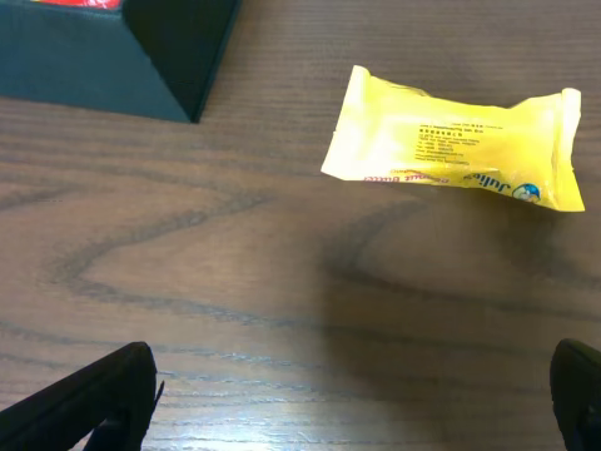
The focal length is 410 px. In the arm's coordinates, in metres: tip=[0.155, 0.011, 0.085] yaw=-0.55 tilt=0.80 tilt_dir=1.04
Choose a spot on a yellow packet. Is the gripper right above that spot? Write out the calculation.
Yellow packet: pixel (413, 138)
Spot straight below the gripper: (352, 376)
Error right in the picture ≈ 0.030 m
Error up in the picture ≈ 0.111 m
Picture right, in the arm's axes = (cos(yaw), sin(yaw)) = (cos(-0.55), sin(-0.55)) = (0.853, -0.523)
Picture up, in the arm's axes = (-sin(yaw), cos(yaw)) = (0.523, 0.853)
Move = error right × picture right + error up × picture up = 0.030 × (0.853, -0.523) + 0.111 × (0.523, 0.853) = (0.084, 0.079) m
Target = tip + move = (0.155, 0.011) + (0.084, 0.079) = (0.239, 0.090) m
Length of the move = √(0.084² + 0.079²) = 0.115 m
Lined up (within 0.02 m)? 0.115 ≥ 0.02, so no
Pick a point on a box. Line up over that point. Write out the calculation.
Box: pixel (123, 58)
Spot straight below the gripper: (352, 376)
Error right in the picture ≈ -0.107 m
Error up in the picture ≈ 0.138 m
Picture right, in the arm's axes = (cos(yaw), sin(yaw)) = (cos(-0.55), sin(-0.55)) = (0.853, -0.523)
Picture up, in the arm's axes = (-sin(yaw), cos(yaw)) = (0.523, 0.853)
Move = error right × picture right + error up × picture up = -0.107 × (0.853, -0.523) + 0.138 × (0.523, 0.853) = (-0.019, 0.174) m
Target = tip + move = (0.155, 0.011) + (-0.019, 0.174) = (0.136, 0.185) m
Length of the move = √((-0.019)² + 0.174²) = 0.175 m
Lined up before moving (within 0.02 m)? 0.175 ≥ 0.02, so no
